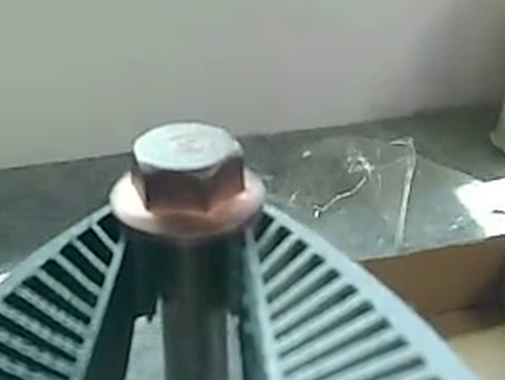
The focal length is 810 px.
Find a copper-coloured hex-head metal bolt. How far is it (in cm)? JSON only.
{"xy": [189, 190], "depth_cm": 10.7}
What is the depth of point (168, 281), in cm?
11.2
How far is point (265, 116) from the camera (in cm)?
61.8
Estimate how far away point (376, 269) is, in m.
0.412
